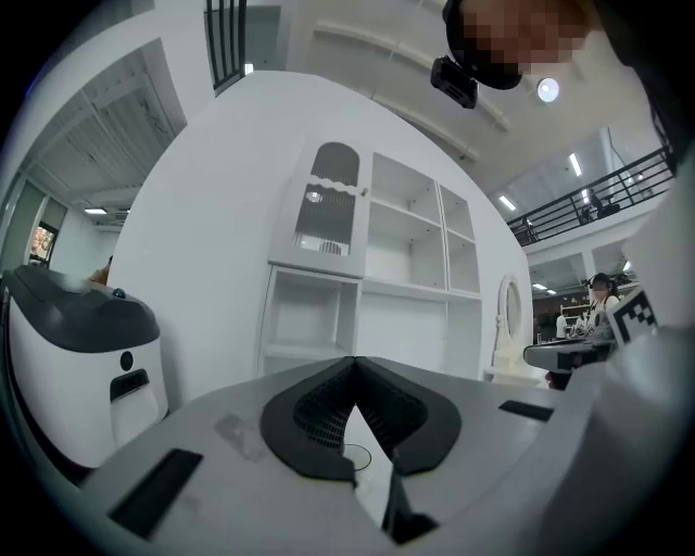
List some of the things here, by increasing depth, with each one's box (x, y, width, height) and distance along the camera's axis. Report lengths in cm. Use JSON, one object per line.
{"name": "white display cabinet", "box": [269, 137, 102, 140], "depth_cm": 50.6}
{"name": "white display cabinet", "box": [260, 266, 101, 109], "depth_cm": 69.2}
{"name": "white display cabinet", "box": [440, 187, 40, 106], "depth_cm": 80.7}
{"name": "white display cabinet", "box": [356, 292, 125, 87], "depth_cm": 86.1}
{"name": "white display cabinet", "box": [365, 154, 81, 136], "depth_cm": 90.1}

